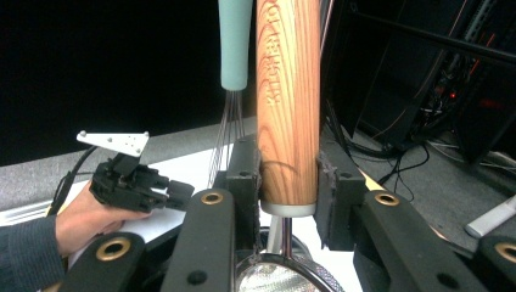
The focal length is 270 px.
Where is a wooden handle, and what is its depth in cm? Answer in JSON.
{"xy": [287, 18], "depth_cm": 8.5}
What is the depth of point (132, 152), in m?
0.339
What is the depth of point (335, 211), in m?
0.076
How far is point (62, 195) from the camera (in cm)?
37.8
